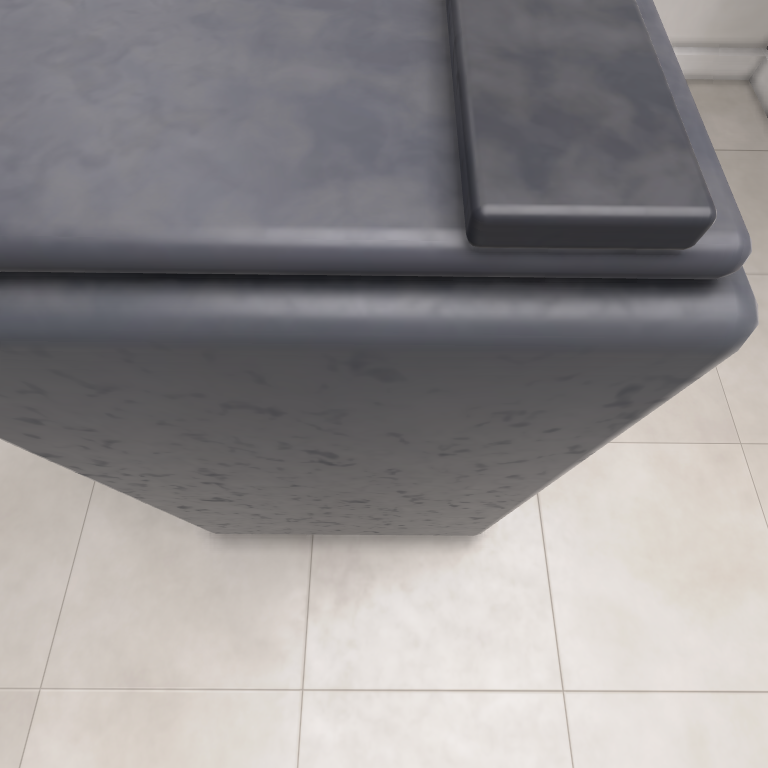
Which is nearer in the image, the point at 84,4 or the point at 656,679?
the point at 84,4

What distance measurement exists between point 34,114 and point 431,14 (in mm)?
289

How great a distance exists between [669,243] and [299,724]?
110.7cm

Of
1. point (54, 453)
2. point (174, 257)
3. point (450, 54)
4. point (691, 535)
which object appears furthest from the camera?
point (691, 535)

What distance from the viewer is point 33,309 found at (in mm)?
294

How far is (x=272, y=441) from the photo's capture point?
1.585 feet

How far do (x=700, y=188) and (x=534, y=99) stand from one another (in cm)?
10.5

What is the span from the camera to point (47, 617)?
1.06m

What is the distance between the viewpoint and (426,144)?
0.993 ft

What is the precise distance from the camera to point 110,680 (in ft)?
3.31

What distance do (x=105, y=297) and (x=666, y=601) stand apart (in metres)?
1.26

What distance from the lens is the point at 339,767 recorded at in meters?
0.95

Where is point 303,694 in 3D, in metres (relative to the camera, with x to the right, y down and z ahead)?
(-0.169, 0.652, 1.002)

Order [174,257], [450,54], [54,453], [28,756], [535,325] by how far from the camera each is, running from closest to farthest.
[174,257], [535,325], [450,54], [54,453], [28,756]

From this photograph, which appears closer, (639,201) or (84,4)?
(639,201)

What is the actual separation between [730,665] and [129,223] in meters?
1.37

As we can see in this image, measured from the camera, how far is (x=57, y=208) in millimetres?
277

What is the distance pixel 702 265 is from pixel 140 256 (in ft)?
1.07

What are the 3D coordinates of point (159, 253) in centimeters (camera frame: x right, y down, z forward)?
(-12.9, -7.5, 27.4)

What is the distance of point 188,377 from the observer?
1.143 feet

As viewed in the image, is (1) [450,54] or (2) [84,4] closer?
(1) [450,54]

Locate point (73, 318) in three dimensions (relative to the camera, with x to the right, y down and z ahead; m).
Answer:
(-0.193, -0.041, 0.297)

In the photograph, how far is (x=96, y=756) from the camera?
95.4cm
